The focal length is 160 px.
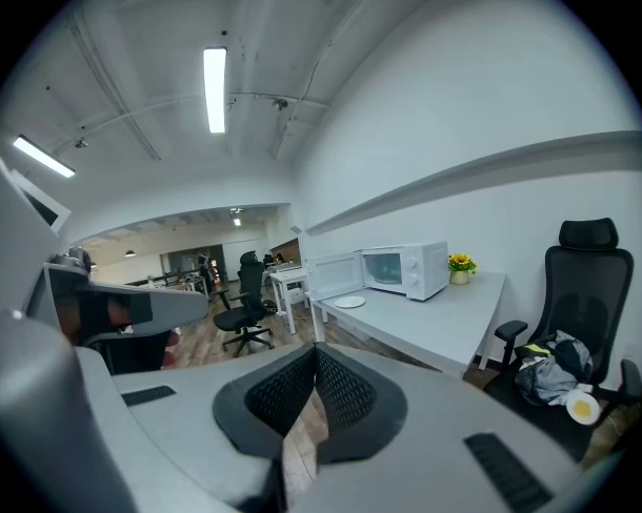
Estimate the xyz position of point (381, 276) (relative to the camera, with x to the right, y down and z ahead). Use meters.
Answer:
(0.411, 0.138, 1.043)

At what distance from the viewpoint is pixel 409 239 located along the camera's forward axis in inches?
55.45

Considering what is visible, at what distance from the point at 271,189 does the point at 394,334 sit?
3375 millimetres

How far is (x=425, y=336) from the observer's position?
39.8 centimetres

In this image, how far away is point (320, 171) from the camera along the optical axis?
92.05 inches

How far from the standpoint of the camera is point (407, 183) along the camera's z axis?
117.4 centimetres

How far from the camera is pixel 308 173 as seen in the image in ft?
8.857

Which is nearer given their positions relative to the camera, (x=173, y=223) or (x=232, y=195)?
(x=232, y=195)

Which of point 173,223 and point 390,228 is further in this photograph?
point 173,223

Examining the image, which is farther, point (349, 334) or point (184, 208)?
point (184, 208)

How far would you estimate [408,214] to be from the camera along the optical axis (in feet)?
4.527

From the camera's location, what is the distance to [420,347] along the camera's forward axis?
362 millimetres

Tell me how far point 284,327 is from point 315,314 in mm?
1330

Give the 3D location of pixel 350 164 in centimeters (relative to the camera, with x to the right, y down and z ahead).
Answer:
(35.5, -108.5, 172.4)

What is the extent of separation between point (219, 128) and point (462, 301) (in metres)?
2.830

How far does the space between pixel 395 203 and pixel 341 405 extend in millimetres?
1716

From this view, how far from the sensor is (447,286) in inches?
29.20

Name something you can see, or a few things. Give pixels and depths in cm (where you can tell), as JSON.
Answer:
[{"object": "yellow dish", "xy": [582, 408]}, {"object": "microwave", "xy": [406, 269], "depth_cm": 68.2}]
